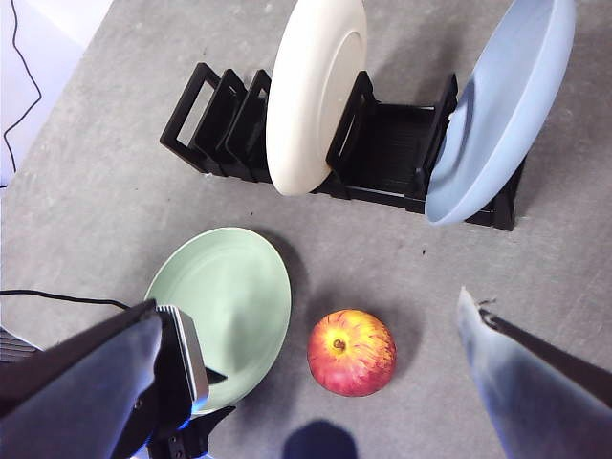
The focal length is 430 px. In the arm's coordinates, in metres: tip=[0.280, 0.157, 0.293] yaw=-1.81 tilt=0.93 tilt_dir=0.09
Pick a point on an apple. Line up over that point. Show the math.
Apple: pixel (351, 351)
Where the gripper would land: (443, 406)
Offset right in the picture ≈ -0.058 m
Offset up in the picture ≈ 0.037 m
Picture right, in the arm's axes = (cos(yaw), sin(yaw)) = (cos(-1.81), sin(-1.81)) = (-0.237, -0.972)
Picture up, in the arm's axes = (-sin(yaw), cos(yaw)) = (0.972, -0.237)
Move = offset right · picture right + offset up · picture up = -0.058 · (-0.237, -0.972) + 0.037 · (0.972, -0.237) = (0.050, 0.048) m
New position = tip + move = (0.280, 0.157) + (0.050, 0.048) = (0.330, 0.205) m
Length of the move = √(0.050² + 0.048²) = 0.069 m
Lined up before the move (within 0.02 m)? 0.069 ≥ 0.02, so no
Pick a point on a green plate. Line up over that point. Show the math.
Green plate: pixel (222, 301)
Where the gripper would land: (443, 406)
Offset right in the picture ≈ -0.231 m
Offset up in the picture ≈ 0.119 m
Picture right, in the arm's axes = (cos(yaw), sin(yaw)) = (cos(-1.81), sin(-1.81)) = (-0.237, -0.972)
Picture up, in the arm's axes = (-sin(yaw), cos(yaw)) = (0.972, -0.237)
Move = offset right · picture right + offset up · picture up = -0.231 · (-0.237, -0.972) + 0.119 · (0.972, -0.237) = (0.170, 0.196) m
New position = tip + move = (0.280, 0.157) + (0.170, 0.196) = (0.450, 0.353) m
Length of the move = √(0.170² + 0.196²) = 0.259 m
Lined up before the move (within 0.02 m)? 0.259 ≥ 0.02, so no
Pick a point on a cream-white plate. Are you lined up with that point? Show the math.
Cream-white plate: pixel (316, 91)
Where the gripper would land: (443, 406)
Offset right in the picture ≈ -0.045 m
Offset up in the picture ≈ 0.213 m
Picture right, in the arm's axes = (cos(yaw), sin(yaw)) = (cos(-1.81), sin(-1.81)) = (-0.237, -0.972)
Picture up, in the arm's axes = (-sin(yaw), cos(yaw)) = (0.972, -0.237)
Move = offset right · picture right + offset up · picture up = -0.045 · (-0.237, -0.972) + 0.213 · (0.972, -0.237) = (0.218, -0.007) m
New position = tip + move = (0.280, 0.157) + (0.218, -0.007) = (0.498, 0.150) m
Length of the move = √(0.218² + (-0.007)²) = 0.218 m
Lined up (within 0.02 m)? 0.218 ≥ 0.02, so no
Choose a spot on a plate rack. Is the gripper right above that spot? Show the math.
Plate rack: pixel (382, 154)
Where the gripper would land: (443, 406)
Offset right in the picture ≈ -0.027 m
Offset up in the picture ≈ 0.256 m
Picture right, in the arm's axes = (cos(yaw), sin(yaw)) = (cos(-1.81), sin(-1.81)) = (-0.237, -0.972)
Picture up, in the arm's axes = (-sin(yaw), cos(yaw)) = (0.972, -0.237)
Move = offset right · picture right + offset up · picture up = -0.027 · (-0.237, -0.972) + 0.256 · (0.972, -0.237) = (0.255, -0.034) m
New position = tip + move = (0.280, 0.157) + (0.255, -0.034) = (0.535, 0.123) m
Length of the move = √(0.255² + (-0.034)²) = 0.257 m
Lined up (within 0.02 m)? 0.257 ≥ 0.02, so no
